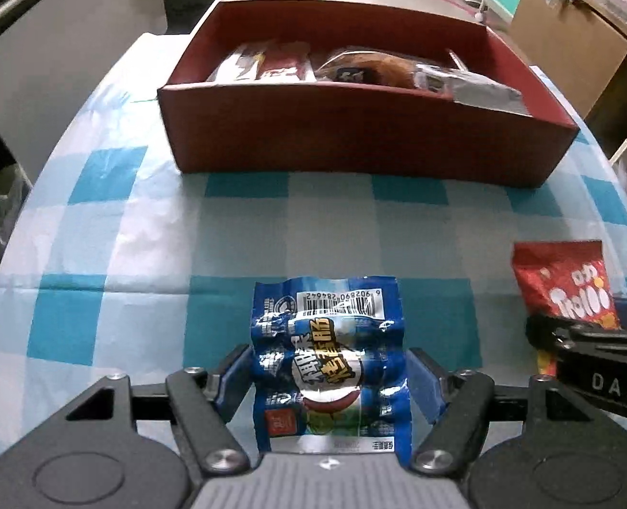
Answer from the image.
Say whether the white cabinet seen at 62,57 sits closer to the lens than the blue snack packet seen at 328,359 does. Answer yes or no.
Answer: no
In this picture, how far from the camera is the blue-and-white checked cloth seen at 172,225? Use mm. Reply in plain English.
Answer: Roughly 211 mm.
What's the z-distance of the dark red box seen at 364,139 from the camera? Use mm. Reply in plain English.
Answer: Looks like 214 mm.
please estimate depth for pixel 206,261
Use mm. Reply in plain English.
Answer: It's 200 mm away.
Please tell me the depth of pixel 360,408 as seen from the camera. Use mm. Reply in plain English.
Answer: Maybe 132 mm.
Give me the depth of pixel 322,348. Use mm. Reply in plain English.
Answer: Estimated at 143 mm.
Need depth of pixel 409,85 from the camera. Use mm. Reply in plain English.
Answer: It's 267 mm away.
